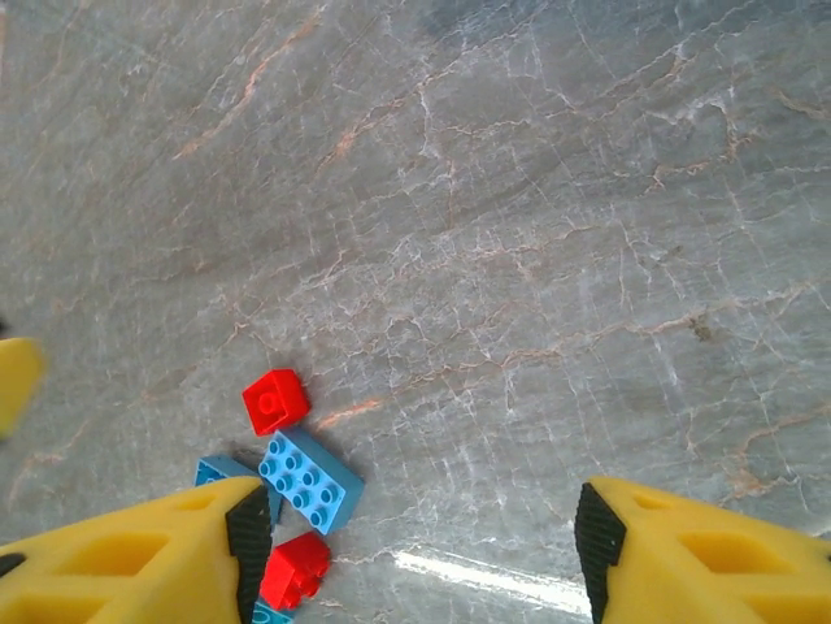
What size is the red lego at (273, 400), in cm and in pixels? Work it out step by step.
True size ≈ 3.7 cm
Edge pixels: (249, 411), (301, 389)
Apparent size = √((301 − 249)² + (411 − 389)²) = 56 px
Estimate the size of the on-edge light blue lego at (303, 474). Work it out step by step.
True size ≈ 6.7 cm
Edge pixels: (269, 444), (350, 515)
Apparent size = √((350 − 269)² + (515 − 444)²) = 108 px
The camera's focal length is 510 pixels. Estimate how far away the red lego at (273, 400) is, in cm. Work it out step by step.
Distance = focal length × true size / apparent size = 510 × 3.7 / 56 = 33.7 cm
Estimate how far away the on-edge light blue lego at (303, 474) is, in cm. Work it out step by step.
Distance = focal length × true size / apparent size = 510 × 6.7 / 108 = 31.6 cm
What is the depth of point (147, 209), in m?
0.439
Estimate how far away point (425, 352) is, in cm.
28.9
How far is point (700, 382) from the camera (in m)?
0.219
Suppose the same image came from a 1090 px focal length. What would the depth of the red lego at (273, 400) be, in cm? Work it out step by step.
Distance = focal length × true size / apparent size = 1090 × 3.7 / 56 = 72.0 cm
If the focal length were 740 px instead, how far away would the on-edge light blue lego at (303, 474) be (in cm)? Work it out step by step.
Distance = focal length × true size / apparent size = 740 × 6.7 / 108 = 45.9 cm
